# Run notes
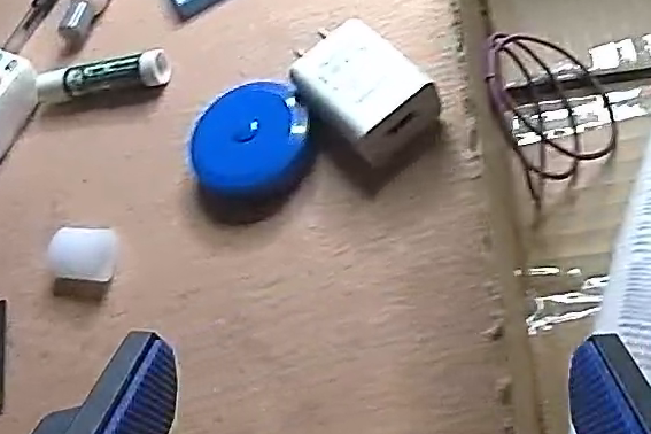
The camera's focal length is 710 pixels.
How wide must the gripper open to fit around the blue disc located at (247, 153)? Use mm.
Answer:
approximately 50 millimeters
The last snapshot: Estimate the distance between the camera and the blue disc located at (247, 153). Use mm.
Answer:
approximately 263 millimeters
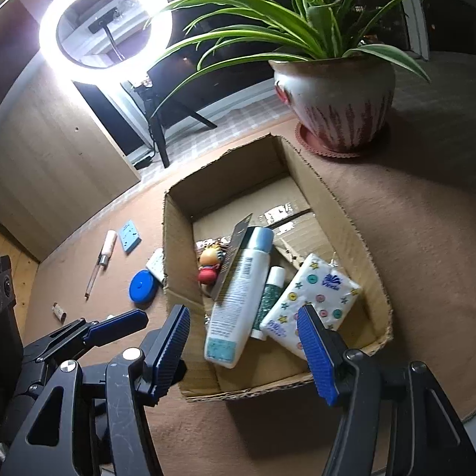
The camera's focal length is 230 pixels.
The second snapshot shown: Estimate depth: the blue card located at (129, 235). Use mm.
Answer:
approximately 385 millimeters
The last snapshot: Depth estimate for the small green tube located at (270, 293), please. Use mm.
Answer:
approximately 209 millimeters
